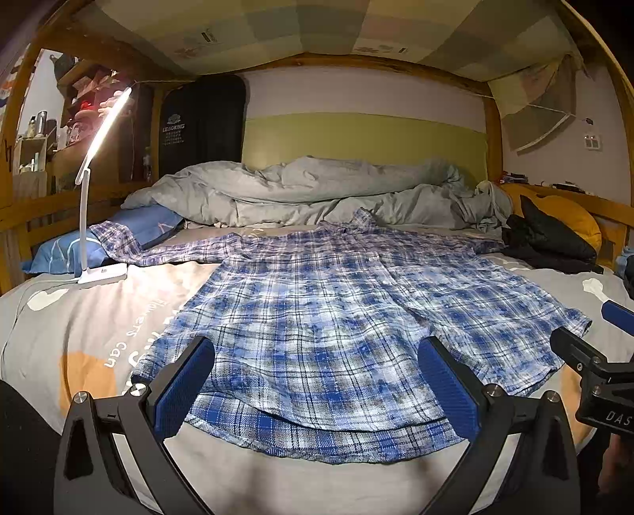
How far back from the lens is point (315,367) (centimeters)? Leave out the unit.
22.1
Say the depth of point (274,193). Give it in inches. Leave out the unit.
33.7
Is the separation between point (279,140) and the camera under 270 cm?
yes
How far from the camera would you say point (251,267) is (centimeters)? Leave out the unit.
48.3
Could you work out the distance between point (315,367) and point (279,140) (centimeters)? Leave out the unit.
123.5
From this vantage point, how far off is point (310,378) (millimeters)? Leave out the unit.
207
